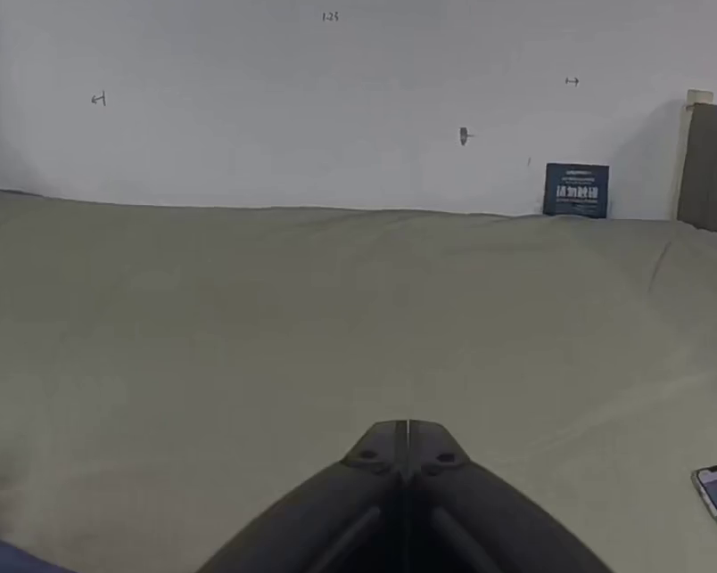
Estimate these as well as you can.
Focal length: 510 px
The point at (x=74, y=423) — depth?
46 cm

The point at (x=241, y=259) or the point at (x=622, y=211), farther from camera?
the point at (x=622, y=211)

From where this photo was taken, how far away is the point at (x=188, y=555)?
35 cm

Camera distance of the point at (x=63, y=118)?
123 cm

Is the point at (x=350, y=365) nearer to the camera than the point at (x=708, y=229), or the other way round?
the point at (x=350, y=365)

